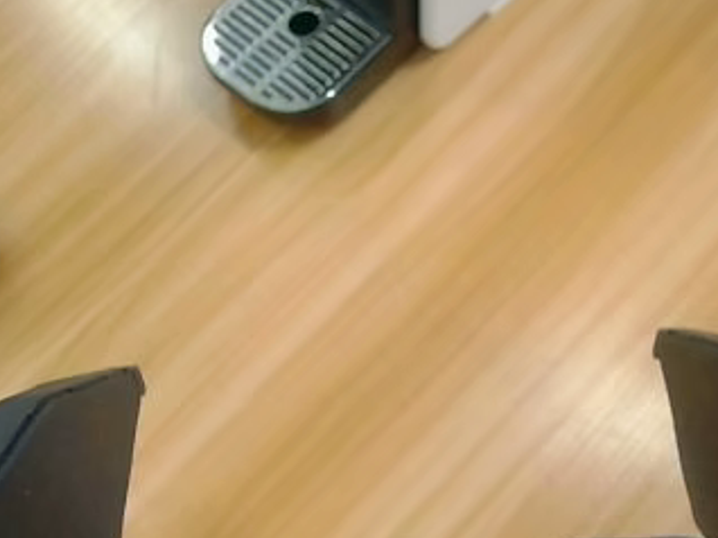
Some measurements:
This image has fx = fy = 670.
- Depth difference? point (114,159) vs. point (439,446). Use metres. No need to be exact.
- 0.09 meters.
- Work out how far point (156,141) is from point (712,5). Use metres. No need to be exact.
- 0.31 meters.
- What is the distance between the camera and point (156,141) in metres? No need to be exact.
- 0.39 meters.
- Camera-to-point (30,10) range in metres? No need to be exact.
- 0.44 meters.
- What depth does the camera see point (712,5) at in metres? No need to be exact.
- 0.39 meters.
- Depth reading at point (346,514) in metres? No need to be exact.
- 0.29 meters.
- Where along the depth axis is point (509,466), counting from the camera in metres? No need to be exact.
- 0.29 meters.
